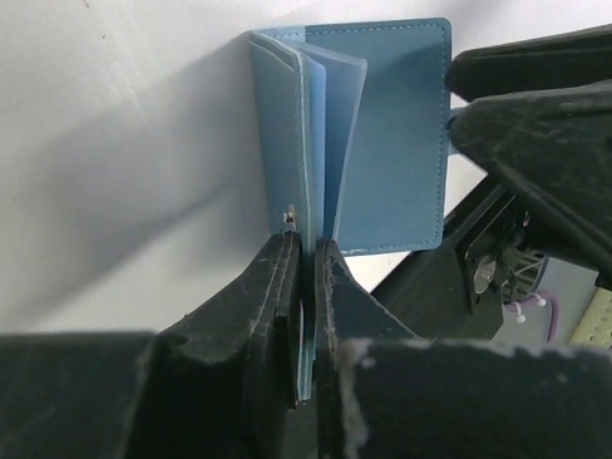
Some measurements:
the card holder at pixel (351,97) L/R of the gripper: Right.
camera depth of the card holder: 13.9 cm.
